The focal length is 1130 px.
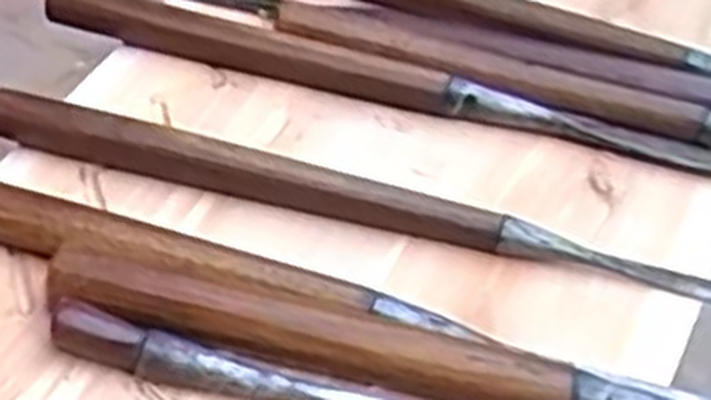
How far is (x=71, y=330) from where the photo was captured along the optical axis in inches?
12.00

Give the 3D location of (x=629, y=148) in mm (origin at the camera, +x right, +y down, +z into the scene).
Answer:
(98, -19, 417)

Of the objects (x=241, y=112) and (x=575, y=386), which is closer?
(x=575, y=386)

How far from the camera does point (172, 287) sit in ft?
1.028

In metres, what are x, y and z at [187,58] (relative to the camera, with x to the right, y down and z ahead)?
(-0.063, -0.053, 0.423)

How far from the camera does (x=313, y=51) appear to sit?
0.416m

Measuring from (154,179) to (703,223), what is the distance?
0.190 m

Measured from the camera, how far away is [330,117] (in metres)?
0.412

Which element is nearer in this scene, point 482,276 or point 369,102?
point 482,276

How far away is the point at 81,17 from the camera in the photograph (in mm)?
419

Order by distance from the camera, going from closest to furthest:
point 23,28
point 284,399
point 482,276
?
point 284,399 < point 482,276 < point 23,28

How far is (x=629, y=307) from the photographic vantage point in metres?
0.366

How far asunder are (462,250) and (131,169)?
4.35 inches

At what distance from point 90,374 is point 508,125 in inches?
7.28

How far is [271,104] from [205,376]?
0.454 feet

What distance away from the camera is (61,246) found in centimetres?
32.2

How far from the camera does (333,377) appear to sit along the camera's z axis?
0.308 meters

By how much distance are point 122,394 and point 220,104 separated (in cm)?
14.3

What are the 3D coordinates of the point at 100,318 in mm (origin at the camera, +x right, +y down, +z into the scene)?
(-70, 32, 306)

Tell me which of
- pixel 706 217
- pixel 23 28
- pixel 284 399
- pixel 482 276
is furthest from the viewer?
pixel 23 28

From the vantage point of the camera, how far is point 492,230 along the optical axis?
0.359 meters

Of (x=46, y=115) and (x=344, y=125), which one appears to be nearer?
(x=46, y=115)

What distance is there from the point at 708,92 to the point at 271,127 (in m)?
0.161
